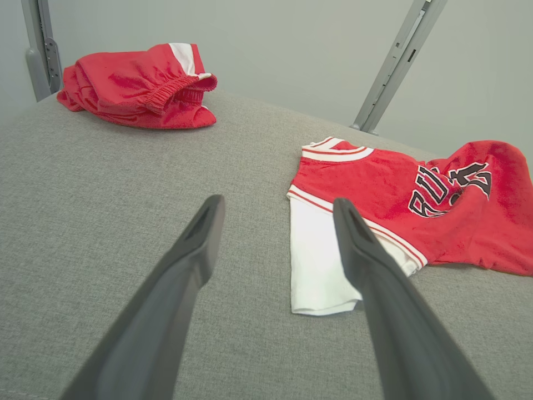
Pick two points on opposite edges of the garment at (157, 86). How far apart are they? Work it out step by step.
True span: about 18.4 cm
Endpoints: (64, 86), (215, 86)
Span in pixels = 215 - 64 = 151 px
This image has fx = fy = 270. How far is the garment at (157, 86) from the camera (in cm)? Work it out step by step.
Distance from the camera = focal length * true span / span in pixels = 270 * 18.4 / 151 = 32.9 cm
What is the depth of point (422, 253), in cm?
27.4
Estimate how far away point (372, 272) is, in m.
0.07
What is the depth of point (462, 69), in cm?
77.8
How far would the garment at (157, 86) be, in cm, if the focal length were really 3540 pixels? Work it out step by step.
Distance from the camera = focal length * true span / span in pixels = 3540 * 18.4 / 151 = 431.4 cm
